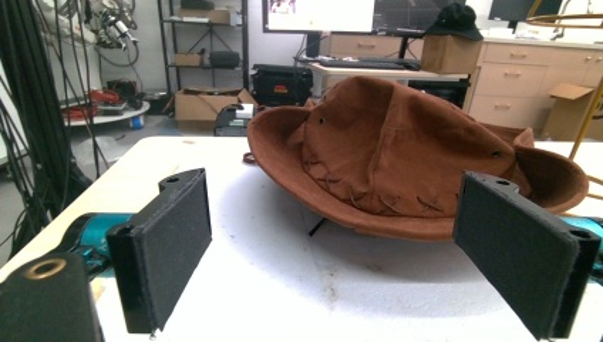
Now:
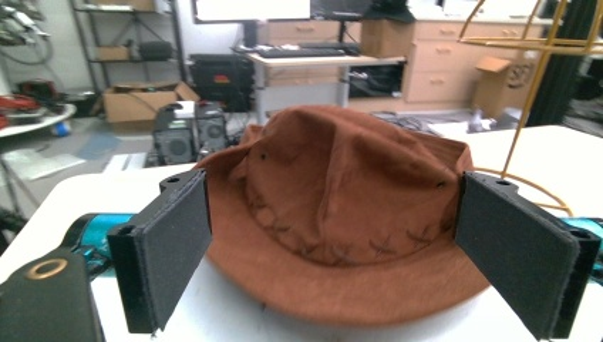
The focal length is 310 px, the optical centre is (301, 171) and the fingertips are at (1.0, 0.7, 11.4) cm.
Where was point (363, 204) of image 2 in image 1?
[414, 164]
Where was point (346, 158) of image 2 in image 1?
[401, 117]
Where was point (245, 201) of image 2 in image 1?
[300, 160]
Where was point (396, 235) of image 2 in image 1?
[444, 196]
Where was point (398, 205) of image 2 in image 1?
[449, 170]
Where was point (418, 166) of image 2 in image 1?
[473, 130]
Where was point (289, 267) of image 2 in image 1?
[337, 207]
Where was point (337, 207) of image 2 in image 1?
[388, 162]
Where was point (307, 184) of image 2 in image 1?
[361, 145]
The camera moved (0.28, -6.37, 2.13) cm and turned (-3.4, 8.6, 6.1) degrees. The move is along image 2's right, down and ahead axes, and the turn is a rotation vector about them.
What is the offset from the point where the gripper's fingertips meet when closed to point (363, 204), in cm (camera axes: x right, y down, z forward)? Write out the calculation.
In image 1: (414, 164)
Lens distortion: small
With the camera's turn undone = (414, 164) rotated by (3.4, -8.6, -6.1) degrees = (362, 137)
Disparity in y = 137 - 204 = -67 px
Pixels from centre = 137 - 171 = -34 px
Depth = (focal length * move down - pixels from centre * move ahead) / disparity = (310 * (-6.37) - (-34) * 2.13) / (-67) = (-1974.7 - (-72.42)) / (-67) = -1902.28 / (-67) = 28.4 cm
Right of the camera = (x - centre x) * depth / focal length = (363 - 301) * 28.4 / 310 = 5.7 cm
Down from the camera = (y - centre y) * depth / focal length = (204 - 171) * 28.4 / 310 = 3.0 cm
Offset = (right, down, depth) - fingertips = (5.7, 3.0, 28.4) - (1.0, 0.7, 11.4) = (4.7, 2.3, 17.0) cm
Between the fingers? no
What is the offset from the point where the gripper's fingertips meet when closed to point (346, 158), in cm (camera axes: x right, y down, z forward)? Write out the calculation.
In image 1: (401, 117)
Lens distortion: small
With the camera's turn undone = (401, 117) rotated by (3.4, -8.6, -6.1) degrees = (346, 92)
Disparity in y = 92 - 158 = -66 px
Pixels from centre = 92 - 171 = -79 px
Depth = (focal length * move down - pixels from centre * move ahead) / disparity = (310 * (-6.37) - (-79) * 2.13) / (-66) = (-1974.7 - (-168.27)) / (-66) = -1806.43 / (-66) = 27.4 cm
Right of the camera = (x - centre x) * depth / focal length = (346 - 301) * 27.4 / 310 = 4.0 cm
Down from the camera = (y - centre y) * depth / focal length = (158 - 171) * 27.4 / 310 = -1.1 cm
Offset = (right, down, depth) - fingertips = (4.0, -1.1, 27.4) - (1.0, 0.7, 11.4) = (3.0, -1.8, 16.0) cm
Between the fingers? no
